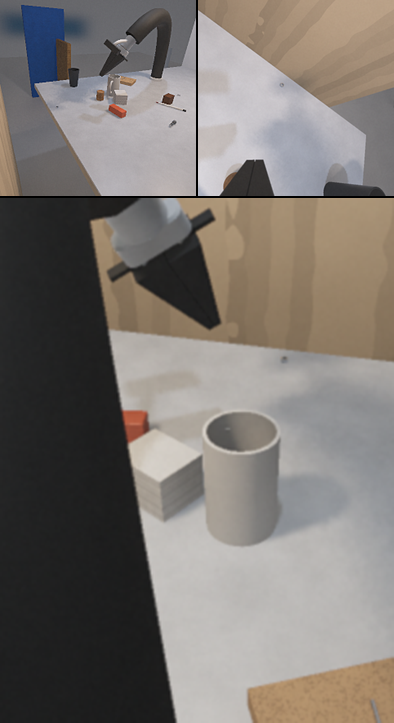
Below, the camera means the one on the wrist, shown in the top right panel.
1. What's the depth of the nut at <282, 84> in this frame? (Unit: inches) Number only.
13.2
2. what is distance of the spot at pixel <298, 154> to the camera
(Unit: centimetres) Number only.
30.5
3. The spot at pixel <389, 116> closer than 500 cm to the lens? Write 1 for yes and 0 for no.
1
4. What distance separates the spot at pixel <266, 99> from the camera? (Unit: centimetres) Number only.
30.0
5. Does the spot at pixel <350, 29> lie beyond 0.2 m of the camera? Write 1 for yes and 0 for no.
1
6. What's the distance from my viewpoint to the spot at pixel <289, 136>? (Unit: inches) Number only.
12.1
